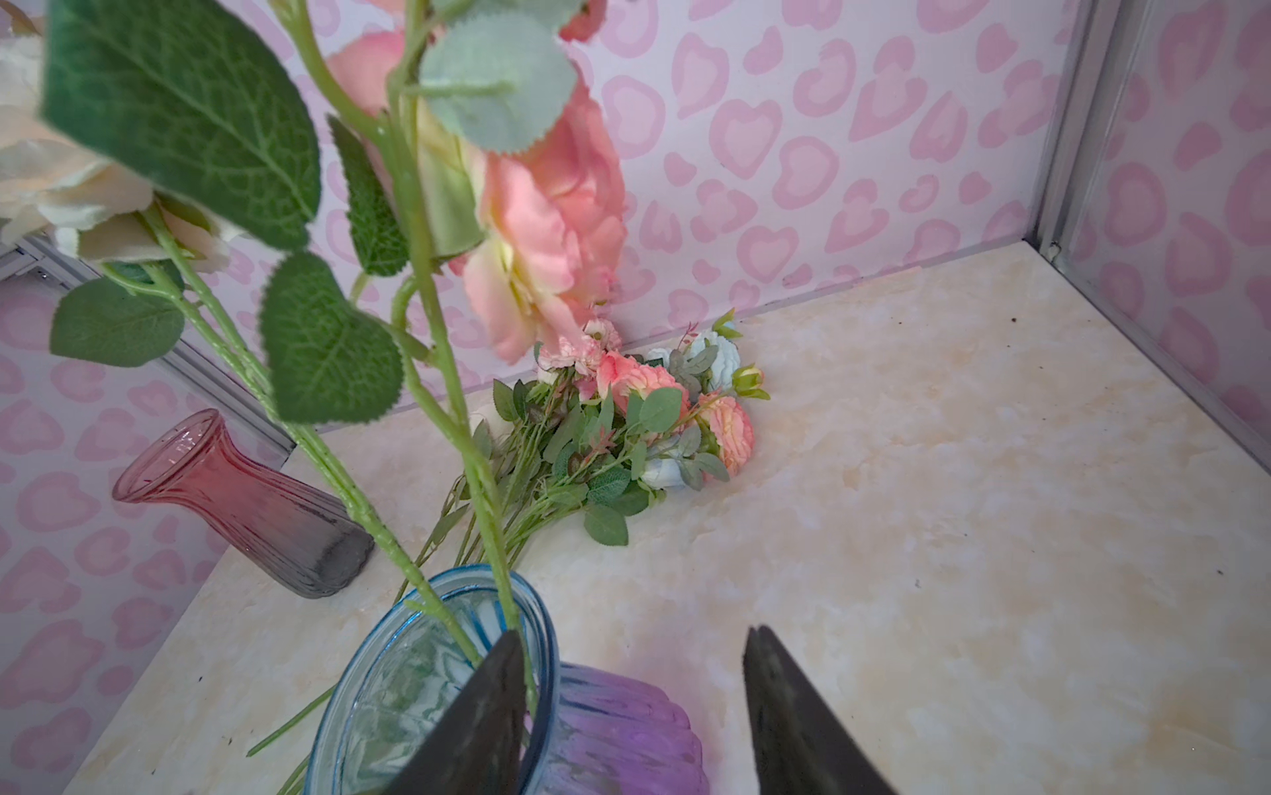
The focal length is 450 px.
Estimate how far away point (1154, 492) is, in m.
0.30
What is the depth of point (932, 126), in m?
0.45
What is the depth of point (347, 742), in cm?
16.8
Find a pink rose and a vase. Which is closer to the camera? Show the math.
Pink rose: pixel (725, 418), depth ≈ 39.7 cm
Vase: pixel (284, 523), depth ≈ 46.8 cm
Comparison: 39.7 < 46.8
Answer: pink rose
